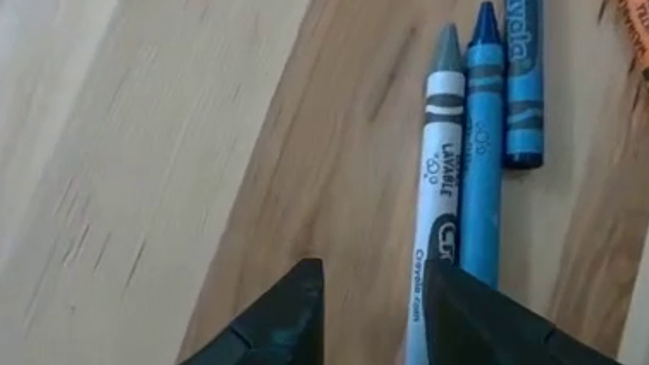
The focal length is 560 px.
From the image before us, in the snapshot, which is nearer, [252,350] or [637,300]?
[252,350]

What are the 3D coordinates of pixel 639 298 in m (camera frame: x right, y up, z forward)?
(0.068, -0.025, 0.118)

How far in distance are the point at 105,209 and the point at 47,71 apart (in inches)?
1.44

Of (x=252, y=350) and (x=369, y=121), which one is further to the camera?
(x=369, y=121)

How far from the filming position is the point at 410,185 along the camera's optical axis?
0.124 metres

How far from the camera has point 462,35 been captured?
130mm

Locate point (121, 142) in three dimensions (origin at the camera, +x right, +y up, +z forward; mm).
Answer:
(-46, 9, 128)

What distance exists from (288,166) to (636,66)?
8.3 centimetres

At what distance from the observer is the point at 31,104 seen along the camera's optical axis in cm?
13.0

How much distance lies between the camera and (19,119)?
0.425 ft

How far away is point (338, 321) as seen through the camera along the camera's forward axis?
0.390 ft

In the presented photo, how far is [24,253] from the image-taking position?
0.406 ft

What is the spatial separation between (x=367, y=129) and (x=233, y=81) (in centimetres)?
3.3

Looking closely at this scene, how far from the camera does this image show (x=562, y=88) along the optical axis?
127mm

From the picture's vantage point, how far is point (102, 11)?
13.4 centimetres

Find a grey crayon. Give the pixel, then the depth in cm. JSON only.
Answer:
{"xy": [429, 245], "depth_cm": 11.5}

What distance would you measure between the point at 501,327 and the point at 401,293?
0.046 metres
